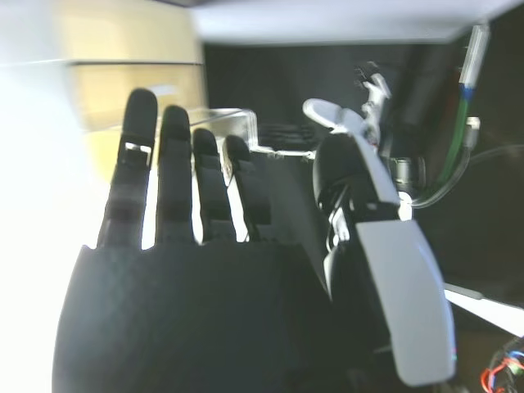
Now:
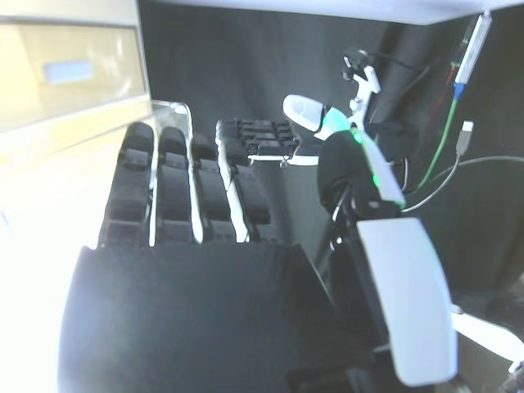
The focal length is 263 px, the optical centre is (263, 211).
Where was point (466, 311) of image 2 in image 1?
[487, 296]
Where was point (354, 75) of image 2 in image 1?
[365, 83]
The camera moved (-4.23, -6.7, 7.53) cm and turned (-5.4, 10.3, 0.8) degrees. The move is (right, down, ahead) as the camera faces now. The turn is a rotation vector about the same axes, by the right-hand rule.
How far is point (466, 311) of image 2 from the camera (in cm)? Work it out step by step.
In image 1: (487, 296)
Lens distortion: too large to triangulate
Depth ≈ 41.4 cm
